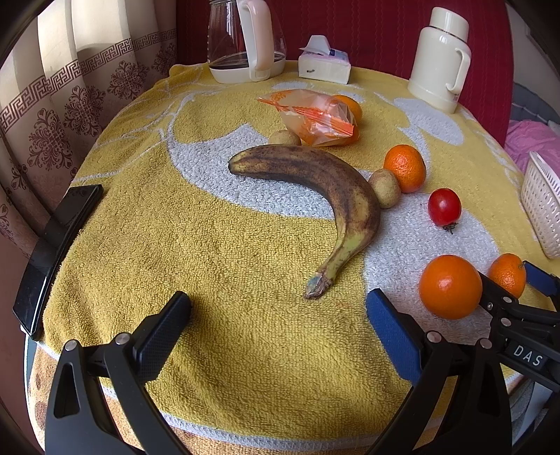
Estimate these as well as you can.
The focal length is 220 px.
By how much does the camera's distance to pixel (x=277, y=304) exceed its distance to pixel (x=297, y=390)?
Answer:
1.1 inches
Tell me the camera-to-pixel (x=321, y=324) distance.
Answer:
4.0 inches
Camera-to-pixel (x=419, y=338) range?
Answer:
2.5 inches
